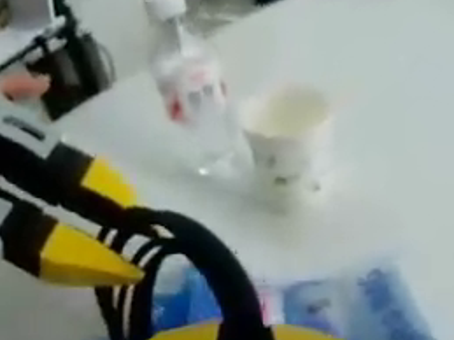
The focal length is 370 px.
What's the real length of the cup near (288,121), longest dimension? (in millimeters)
95 millimeters.
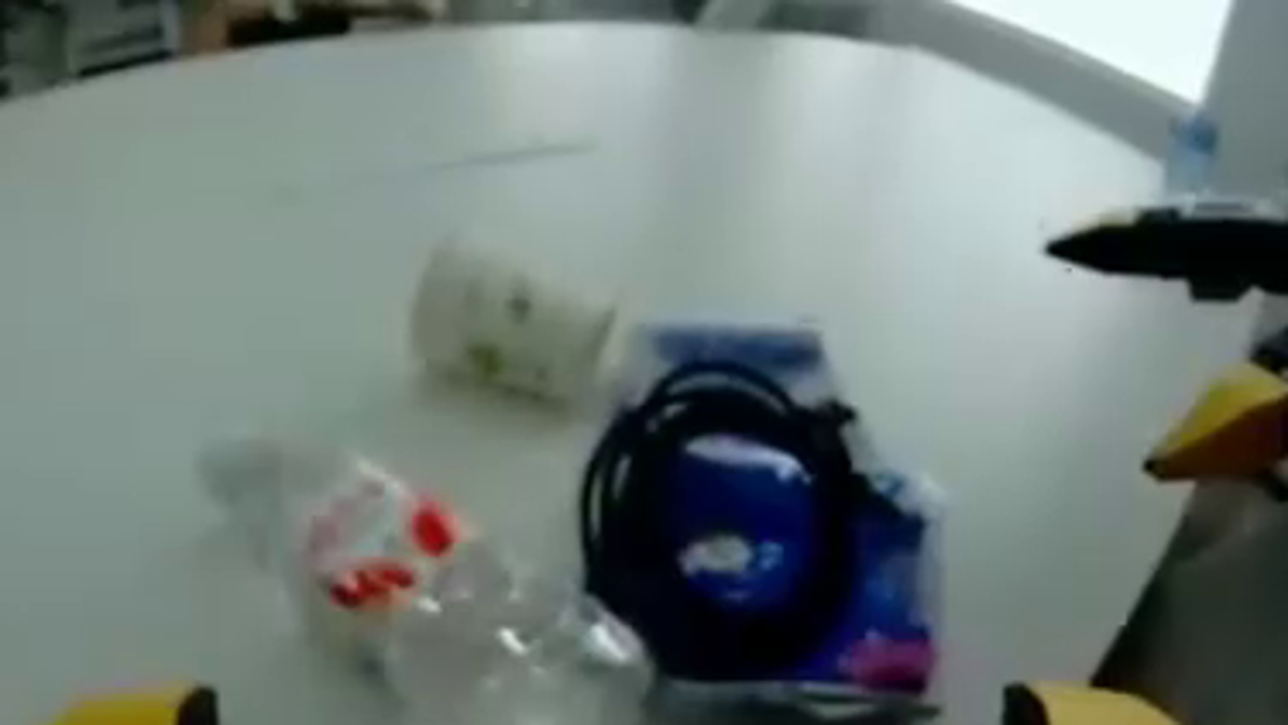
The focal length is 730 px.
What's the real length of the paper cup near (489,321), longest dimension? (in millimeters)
86 millimeters.
